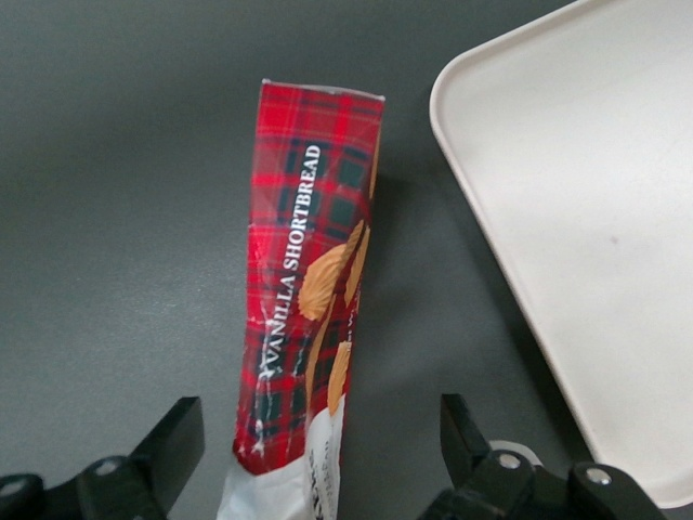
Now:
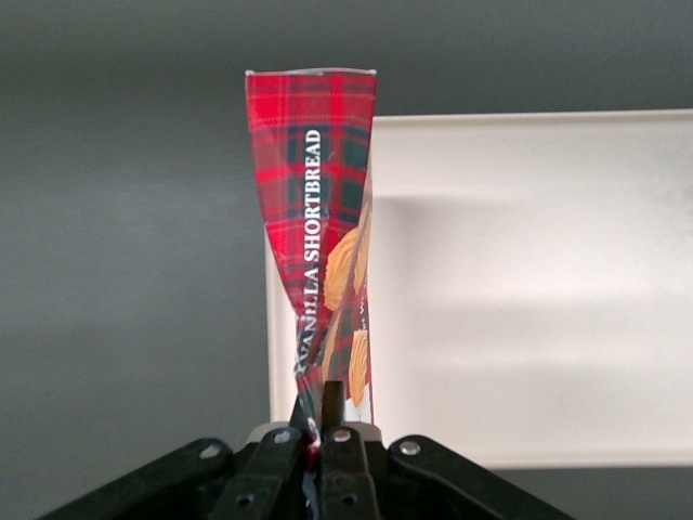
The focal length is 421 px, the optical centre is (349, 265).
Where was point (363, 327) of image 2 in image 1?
moved
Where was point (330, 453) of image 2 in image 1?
on the gripper
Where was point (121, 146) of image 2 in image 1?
[225, 198]
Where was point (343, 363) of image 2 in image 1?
moved
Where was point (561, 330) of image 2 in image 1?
out of view
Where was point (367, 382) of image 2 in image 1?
moved
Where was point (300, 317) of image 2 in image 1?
moved
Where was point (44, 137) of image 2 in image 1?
[120, 229]
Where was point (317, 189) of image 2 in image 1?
moved
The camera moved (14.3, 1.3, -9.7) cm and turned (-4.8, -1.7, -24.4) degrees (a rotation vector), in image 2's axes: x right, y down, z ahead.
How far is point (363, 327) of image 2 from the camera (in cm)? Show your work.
Same point in image 1: it moved, so can't triangulate
Depth by eye: about 17.0 cm
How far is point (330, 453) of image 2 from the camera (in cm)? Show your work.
Same point in image 1: it moves with the camera, so can't triangulate
Depth by eye: about 10.5 cm
